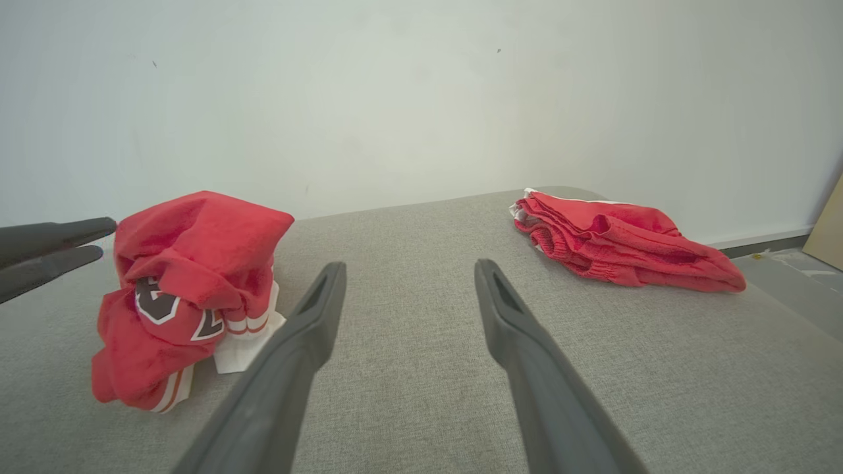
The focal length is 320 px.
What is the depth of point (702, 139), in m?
0.660
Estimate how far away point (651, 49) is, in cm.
56.9
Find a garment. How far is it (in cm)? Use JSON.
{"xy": [191, 277], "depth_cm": 18.5}
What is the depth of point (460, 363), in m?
0.227
